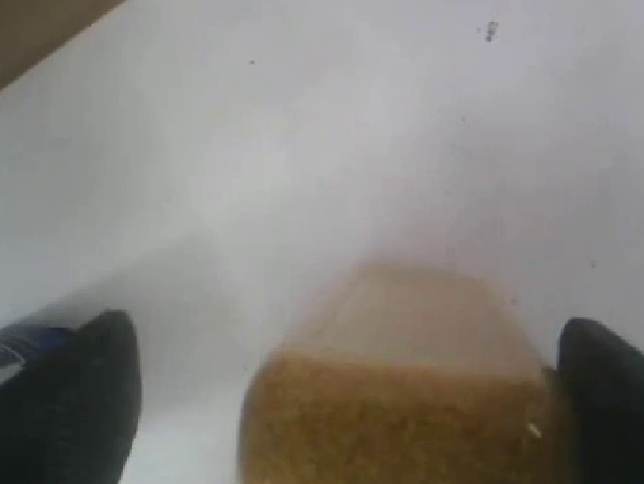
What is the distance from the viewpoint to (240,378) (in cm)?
24.5

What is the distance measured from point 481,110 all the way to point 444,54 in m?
0.024

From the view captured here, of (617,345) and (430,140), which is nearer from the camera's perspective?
(617,345)

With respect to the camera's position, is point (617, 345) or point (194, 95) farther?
point (194, 95)

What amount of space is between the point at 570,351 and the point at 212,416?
0.163 metres

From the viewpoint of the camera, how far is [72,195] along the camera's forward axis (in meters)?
0.250

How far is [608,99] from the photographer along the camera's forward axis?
0.220m

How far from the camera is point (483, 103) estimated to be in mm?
226

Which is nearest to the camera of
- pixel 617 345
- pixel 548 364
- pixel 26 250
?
pixel 617 345

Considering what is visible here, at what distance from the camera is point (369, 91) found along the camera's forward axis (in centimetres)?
23.2

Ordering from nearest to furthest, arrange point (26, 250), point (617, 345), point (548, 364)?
point (617, 345)
point (548, 364)
point (26, 250)

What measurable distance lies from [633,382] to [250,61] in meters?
0.180

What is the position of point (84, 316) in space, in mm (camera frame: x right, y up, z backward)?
(-87, -27, -252)

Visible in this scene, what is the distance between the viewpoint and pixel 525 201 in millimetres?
226

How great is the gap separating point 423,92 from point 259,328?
4.01 inches

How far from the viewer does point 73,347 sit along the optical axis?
104mm

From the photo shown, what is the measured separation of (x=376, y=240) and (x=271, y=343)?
0.052m

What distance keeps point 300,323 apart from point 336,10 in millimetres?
112

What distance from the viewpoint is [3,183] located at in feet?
0.834

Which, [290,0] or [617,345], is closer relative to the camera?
[617,345]

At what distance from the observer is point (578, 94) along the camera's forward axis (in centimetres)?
22.1

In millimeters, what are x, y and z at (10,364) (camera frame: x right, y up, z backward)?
(-95, -37, -213)

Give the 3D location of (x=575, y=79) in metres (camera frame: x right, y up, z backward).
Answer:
(0.086, 0.055, -0.221)
